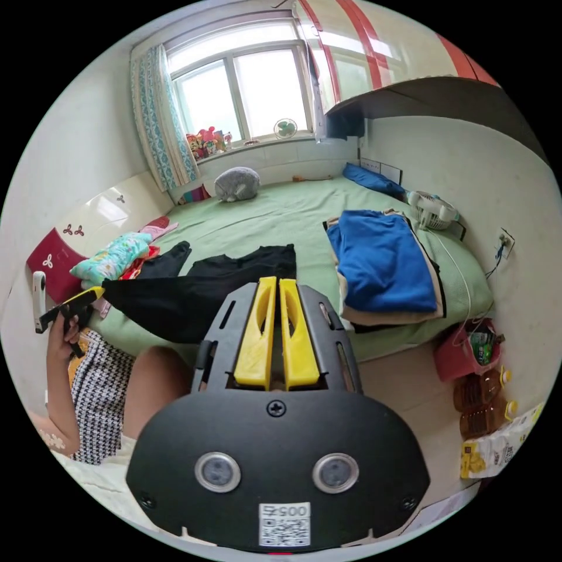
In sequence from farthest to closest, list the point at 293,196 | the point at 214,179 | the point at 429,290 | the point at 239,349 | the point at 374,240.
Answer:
the point at 214,179 > the point at 293,196 > the point at 374,240 > the point at 429,290 > the point at 239,349

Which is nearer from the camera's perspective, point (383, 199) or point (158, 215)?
point (383, 199)

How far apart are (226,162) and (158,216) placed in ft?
2.982

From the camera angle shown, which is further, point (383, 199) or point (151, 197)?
point (151, 197)

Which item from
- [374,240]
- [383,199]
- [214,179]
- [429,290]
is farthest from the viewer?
[214,179]

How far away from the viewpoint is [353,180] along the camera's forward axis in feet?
4.122

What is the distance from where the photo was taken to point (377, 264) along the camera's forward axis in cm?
32.3

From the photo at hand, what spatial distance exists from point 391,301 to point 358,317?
0.075 meters

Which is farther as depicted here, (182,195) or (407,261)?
(182,195)

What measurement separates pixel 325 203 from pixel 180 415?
1.064 metres

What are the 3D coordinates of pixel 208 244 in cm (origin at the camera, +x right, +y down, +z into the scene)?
(-38.3, -20.3, 77.3)

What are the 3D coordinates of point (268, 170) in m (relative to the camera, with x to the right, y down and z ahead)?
(-0.149, -1.187, 1.472)

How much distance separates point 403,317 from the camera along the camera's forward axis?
296 millimetres

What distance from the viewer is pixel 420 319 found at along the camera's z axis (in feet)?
0.943

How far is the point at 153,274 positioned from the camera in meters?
0.629

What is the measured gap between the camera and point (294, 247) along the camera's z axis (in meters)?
0.611

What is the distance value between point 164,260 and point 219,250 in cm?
31.1

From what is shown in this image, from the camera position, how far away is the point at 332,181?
4.350 feet

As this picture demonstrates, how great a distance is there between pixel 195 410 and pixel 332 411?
0.150 ft

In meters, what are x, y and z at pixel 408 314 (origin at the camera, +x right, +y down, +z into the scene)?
(0.271, 0.065, 0.290)

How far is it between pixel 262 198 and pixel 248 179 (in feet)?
0.668

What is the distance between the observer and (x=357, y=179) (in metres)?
1.201

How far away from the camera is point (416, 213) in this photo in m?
0.643
